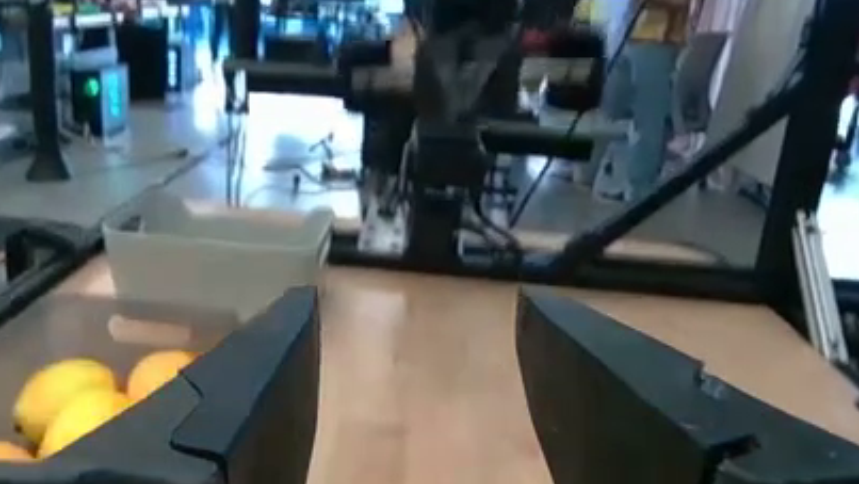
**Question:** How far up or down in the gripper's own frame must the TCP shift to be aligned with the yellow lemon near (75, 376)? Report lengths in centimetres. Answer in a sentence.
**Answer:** The gripper should go 18.4 centimeters down.

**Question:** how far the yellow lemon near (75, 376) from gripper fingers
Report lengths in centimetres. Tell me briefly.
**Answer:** Looks like 37.1 centimeters.

